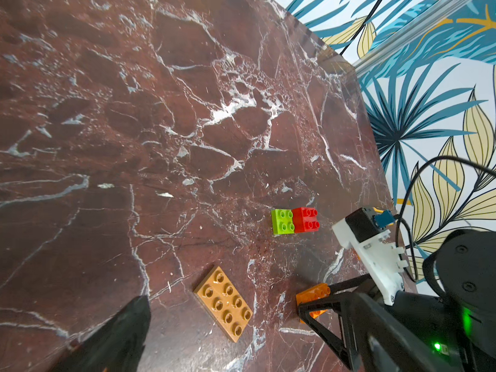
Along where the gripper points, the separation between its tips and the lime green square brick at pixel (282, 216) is 7 inches.
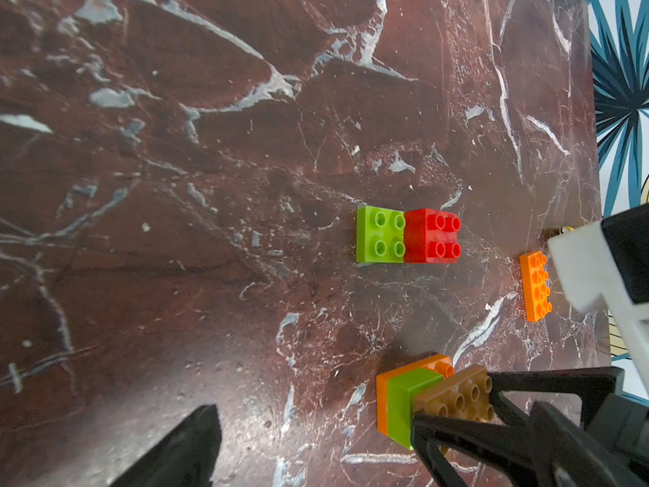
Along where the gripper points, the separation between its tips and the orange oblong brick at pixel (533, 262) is 9 inches.
